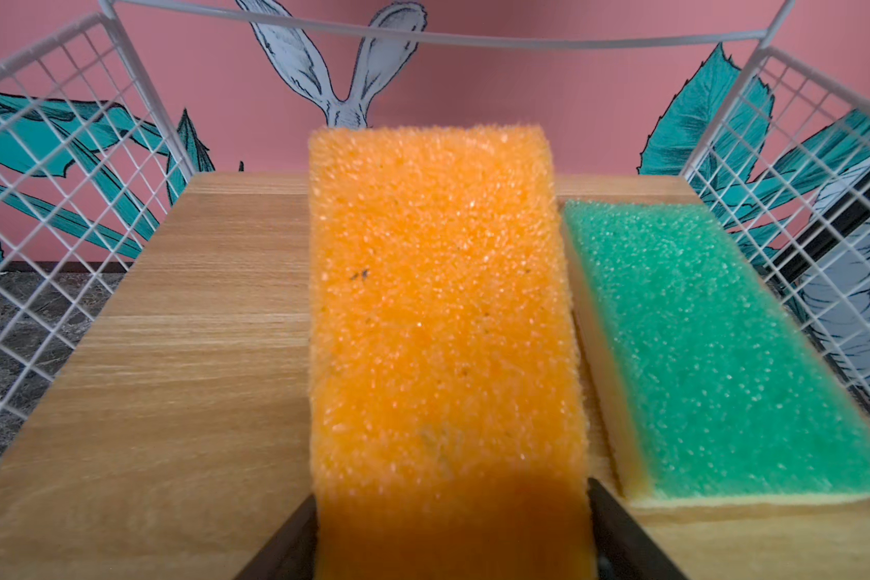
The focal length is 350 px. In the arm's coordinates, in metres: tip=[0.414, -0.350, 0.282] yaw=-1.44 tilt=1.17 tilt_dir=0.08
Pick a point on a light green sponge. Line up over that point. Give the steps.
Light green sponge: pixel (721, 364)
Where the gripper would land: (452, 505)
Offset right in the image ≈ 0.084 m
Offset up in the image ≈ 0.034 m
Image right, in the arm's axes = (cos(yaw), sin(yaw)) = (cos(-1.44), sin(-1.44)) = (0.130, -0.991)
Image up, in the arm's axes = (-sin(yaw), cos(yaw)) = (0.991, 0.130)
Move = offset right × image right + offset up × image up = 0.084 × (0.130, -0.991) + 0.034 × (0.991, 0.130) = (0.045, -0.079) m
Goal = tip + move = (0.414, -0.350) + (0.045, -0.079) = (0.459, -0.429) m
Distance to move = √(0.045² + (-0.079)²) = 0.091 m
Lined up already (within 0.02 m)? 0.091 ≥ 0.02, so no
